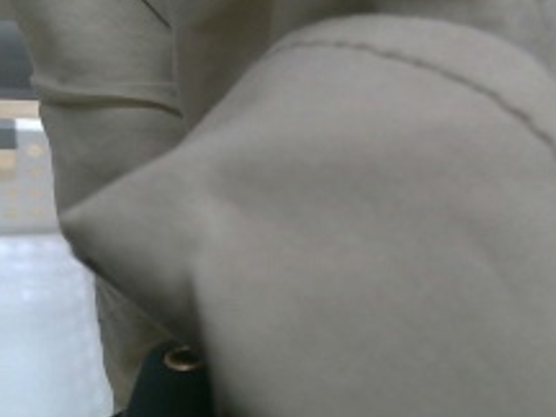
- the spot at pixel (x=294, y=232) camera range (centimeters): 6.0
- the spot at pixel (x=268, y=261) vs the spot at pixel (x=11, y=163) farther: spot at pixel (x=11, y=163)
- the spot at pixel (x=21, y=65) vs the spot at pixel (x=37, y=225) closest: spot at pixel (x=37, y=225)
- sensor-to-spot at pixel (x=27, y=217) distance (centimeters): 34.5
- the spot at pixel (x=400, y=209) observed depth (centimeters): 5.9
